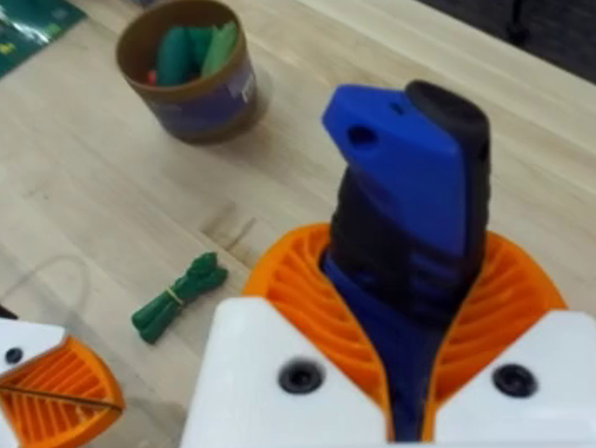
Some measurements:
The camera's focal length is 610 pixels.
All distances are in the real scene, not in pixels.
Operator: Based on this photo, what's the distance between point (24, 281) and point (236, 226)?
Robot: 22.0 cm
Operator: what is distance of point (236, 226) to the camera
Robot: 66.0 cm
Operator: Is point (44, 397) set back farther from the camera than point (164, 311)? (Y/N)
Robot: N
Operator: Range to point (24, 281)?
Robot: 67.3 cm
